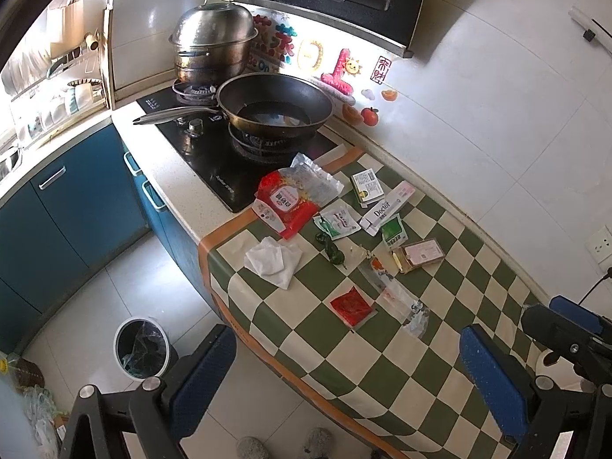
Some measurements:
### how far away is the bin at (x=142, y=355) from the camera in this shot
~78.2 cm.

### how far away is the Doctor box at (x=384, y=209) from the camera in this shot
~64.4 cm.

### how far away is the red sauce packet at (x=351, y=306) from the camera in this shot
~51.1 cm.

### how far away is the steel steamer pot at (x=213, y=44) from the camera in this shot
~55.6 cm.

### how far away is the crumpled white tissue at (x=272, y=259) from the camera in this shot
~50.0 cm.

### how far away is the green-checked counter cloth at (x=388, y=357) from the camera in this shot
~47.9 cm.

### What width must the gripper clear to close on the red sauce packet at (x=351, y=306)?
~6.5 cm.

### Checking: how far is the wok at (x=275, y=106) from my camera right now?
~70.4 cm.

